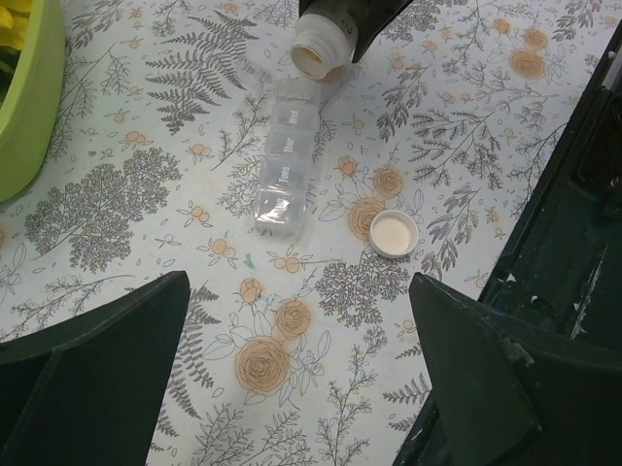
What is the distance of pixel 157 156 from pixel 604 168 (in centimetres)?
41.1

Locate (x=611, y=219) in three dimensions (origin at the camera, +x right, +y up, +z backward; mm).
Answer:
(280, 15, -342)

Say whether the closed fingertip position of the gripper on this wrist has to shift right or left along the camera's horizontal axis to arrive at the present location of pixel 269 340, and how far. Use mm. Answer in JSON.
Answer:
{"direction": "left", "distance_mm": 24}

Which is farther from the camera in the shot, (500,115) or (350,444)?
(500,115)

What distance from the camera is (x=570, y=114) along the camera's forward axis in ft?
1.25

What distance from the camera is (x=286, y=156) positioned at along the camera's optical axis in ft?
1.03

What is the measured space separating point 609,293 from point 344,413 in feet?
0.80

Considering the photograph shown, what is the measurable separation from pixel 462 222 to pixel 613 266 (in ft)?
0.44

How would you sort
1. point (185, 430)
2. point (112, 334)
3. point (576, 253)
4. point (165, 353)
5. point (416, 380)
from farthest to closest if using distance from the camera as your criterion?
point (576, 253)
point (416, 380)
point (185, 430)
point (165, 353)
point (112, 334)

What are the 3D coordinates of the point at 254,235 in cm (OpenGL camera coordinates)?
(-4.0, 0.1, -31.2)

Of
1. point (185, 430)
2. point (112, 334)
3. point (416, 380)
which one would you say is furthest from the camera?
point (416, 380)

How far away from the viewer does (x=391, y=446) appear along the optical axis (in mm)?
265

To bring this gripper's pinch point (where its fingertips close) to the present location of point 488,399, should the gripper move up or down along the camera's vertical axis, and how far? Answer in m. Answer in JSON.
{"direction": "down", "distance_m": 0.020}

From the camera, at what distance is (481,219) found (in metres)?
0.33

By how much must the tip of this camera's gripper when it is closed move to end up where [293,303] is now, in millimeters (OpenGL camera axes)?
(-6, -34, -146)

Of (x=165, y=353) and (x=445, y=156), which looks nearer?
(x=165, y=353)

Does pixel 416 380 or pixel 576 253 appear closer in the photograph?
pixel 416 380

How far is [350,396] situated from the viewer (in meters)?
0.28

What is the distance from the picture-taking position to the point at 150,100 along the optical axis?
351mm

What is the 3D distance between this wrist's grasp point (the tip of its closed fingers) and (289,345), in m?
0.15

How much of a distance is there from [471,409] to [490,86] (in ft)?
1.24

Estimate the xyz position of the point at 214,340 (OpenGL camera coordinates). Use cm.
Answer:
(-6.6, -7.7, -28.2)

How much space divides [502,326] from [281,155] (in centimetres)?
24.7

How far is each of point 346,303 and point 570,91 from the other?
1.084 feet

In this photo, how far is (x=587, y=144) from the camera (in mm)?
366

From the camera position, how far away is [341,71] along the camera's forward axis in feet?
1.24

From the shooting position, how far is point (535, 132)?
0.37 m
